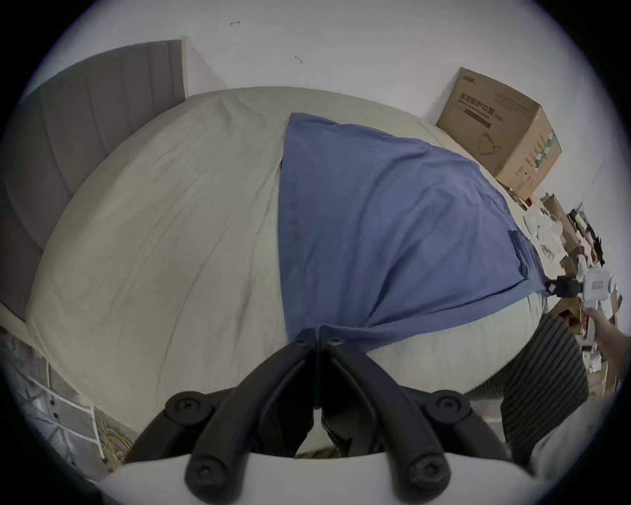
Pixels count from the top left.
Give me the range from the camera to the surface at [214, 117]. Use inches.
13.8
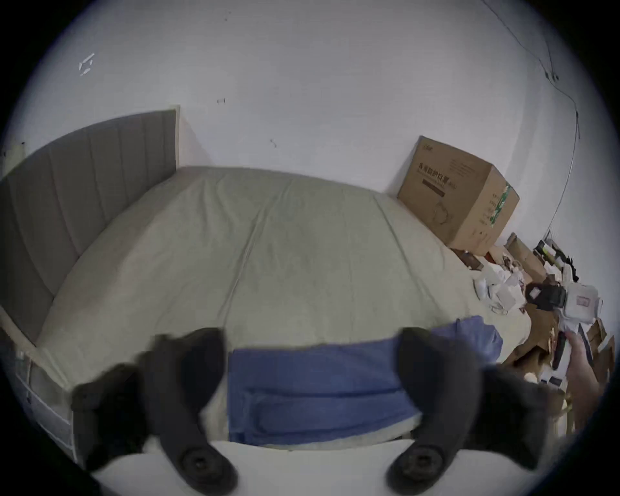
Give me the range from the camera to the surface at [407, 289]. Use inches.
18.0
